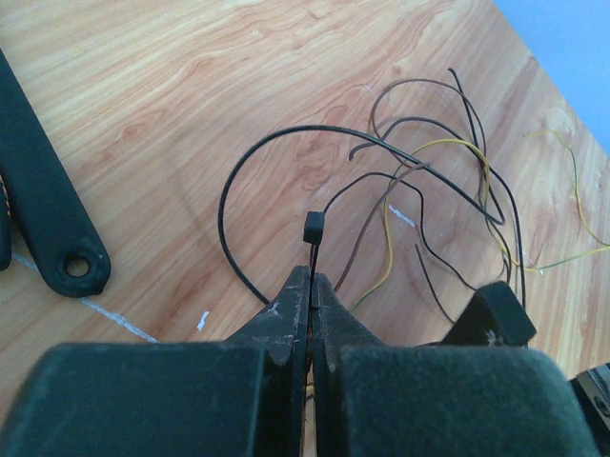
[INFO] spatial distance the point at (x=195, y=153) to the point at (x=360, y=217) (millimetres): 111
[INFO] the point at (x=479, y=262) depth (millimetres): 297
[INFO] range to the point at (x=39, y=312) (millimetres): 146
[INFO] the point at (x=50, y=270) camera depth (millimetres): 146
[INFO] the point at (x=477, y=306) camera range (millimetres): 128
